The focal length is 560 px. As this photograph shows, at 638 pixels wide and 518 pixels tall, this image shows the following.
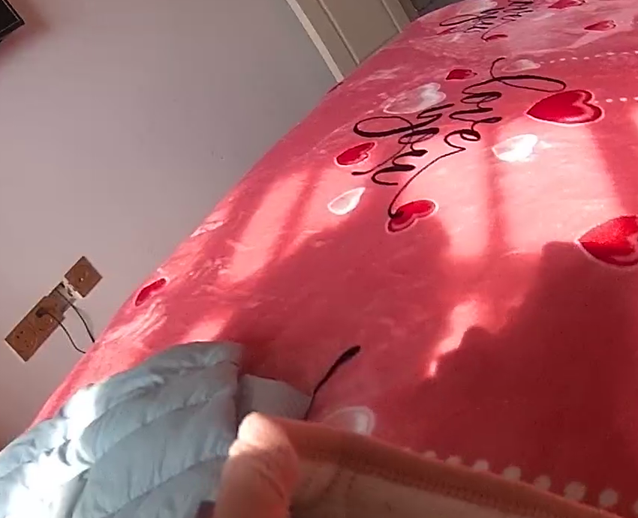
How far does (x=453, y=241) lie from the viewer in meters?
0.397

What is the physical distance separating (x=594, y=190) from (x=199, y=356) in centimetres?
30.5

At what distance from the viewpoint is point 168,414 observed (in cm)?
29.3

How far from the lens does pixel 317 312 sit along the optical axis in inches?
16.07

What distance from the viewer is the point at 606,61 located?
563mm

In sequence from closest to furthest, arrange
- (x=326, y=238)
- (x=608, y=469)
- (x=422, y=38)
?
(x=608, y=469), (x=326, y=238), (x=422, y=38)

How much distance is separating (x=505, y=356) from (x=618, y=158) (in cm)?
21.7

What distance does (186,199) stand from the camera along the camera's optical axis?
1.742 metres

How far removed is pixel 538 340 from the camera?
0.933 ft

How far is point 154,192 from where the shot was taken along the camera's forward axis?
1.656 m

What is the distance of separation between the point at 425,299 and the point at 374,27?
2.306 metres

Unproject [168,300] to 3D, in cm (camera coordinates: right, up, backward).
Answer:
(-15.2, -4.1, -55.1)

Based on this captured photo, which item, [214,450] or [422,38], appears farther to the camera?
[422,38]

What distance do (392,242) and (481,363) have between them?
0.541 feet

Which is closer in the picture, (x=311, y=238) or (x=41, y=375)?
(x=311, y=238)

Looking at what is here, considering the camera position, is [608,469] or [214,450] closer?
[608,469]

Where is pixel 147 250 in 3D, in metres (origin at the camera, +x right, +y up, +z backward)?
(-0.511, 0.035, -1.630)

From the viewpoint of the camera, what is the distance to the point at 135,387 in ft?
1.115

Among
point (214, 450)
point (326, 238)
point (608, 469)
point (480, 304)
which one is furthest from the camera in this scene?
point (326, 238)

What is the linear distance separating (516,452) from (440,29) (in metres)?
0.986

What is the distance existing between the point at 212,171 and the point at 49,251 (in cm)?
61.9

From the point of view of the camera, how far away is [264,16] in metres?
1.988

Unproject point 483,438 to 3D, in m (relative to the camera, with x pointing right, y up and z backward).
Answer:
(0.081, -0.083, -0.250)
